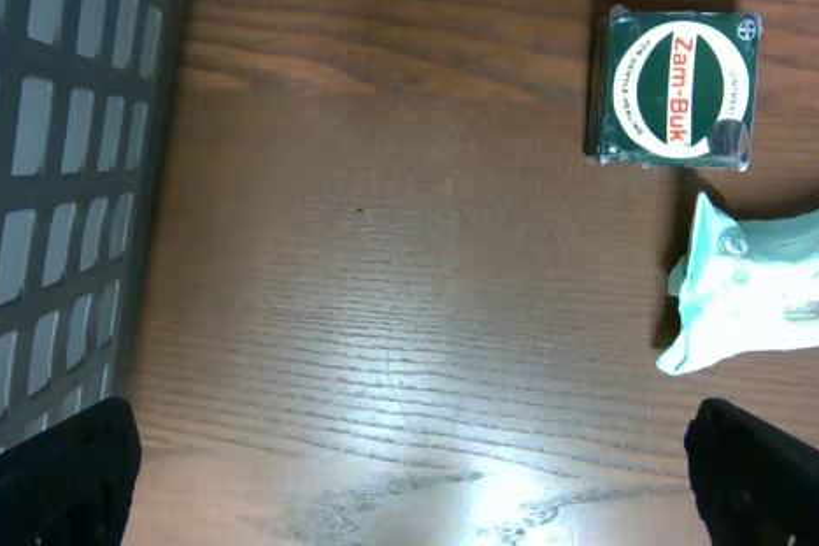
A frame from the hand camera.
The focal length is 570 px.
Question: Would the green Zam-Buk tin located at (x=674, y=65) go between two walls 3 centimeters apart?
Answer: no

